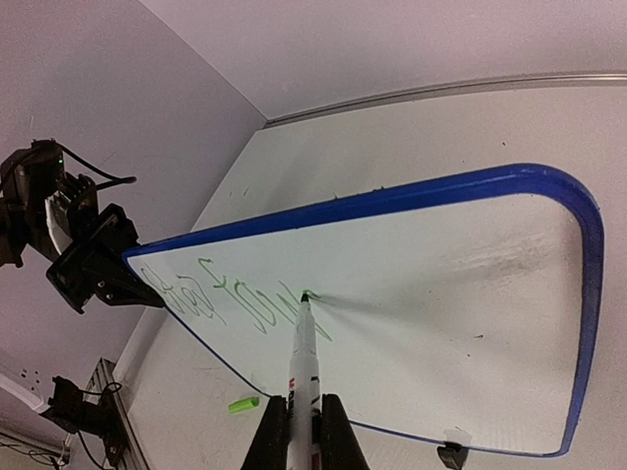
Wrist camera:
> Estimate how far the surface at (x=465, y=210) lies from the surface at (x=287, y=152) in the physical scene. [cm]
61.8 cm
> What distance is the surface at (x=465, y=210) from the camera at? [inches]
3.1 in
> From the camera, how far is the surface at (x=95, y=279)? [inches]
10.2 in
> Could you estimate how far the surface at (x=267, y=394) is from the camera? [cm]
32.6 cm
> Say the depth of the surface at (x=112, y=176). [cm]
65.7 cm
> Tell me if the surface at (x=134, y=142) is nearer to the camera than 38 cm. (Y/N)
N
